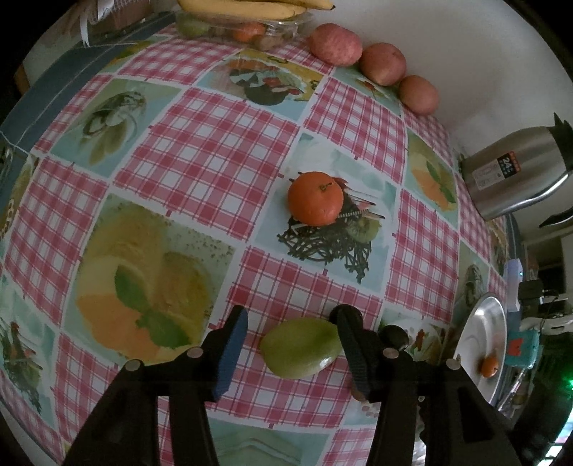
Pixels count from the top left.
how far past the spot at 131,157 is the spot at 369,160, depth-wise
Answer: 7.0 centimeters
how far past the spot at 149,248 is the spot at 221,118, depth-wise
Answer: 3.3 centimeters
how far past the spot at 252,264 is the spot at 405,324, depth-wise
Answer: 3.1 centimeters
Tell me how far into the scene the spot at 190,94 sits, measured from the camera.
Answer: 15.6 centimeters
